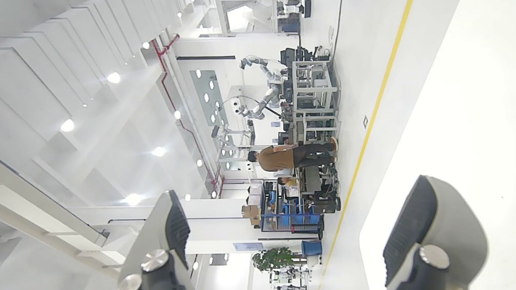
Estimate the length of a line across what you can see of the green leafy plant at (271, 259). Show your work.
Actual size ≈ 108.7 cm
Endpoints: (253, 263), (292, 255)
Apparent size = √((292 - 253)² + (263 - 255)²) = 40 px
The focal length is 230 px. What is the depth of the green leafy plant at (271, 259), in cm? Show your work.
Depth = focal length · actual size / apparent size = 230 · 108.7 / 40 = 625.0 cm
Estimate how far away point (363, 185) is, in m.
2.882
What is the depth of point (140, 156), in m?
5.231
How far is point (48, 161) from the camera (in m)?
3.448
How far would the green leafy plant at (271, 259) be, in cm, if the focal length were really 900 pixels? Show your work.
Depth = focal length · actual size / apparent size = 900 · 108.7 / 40 = 2445.8 cm
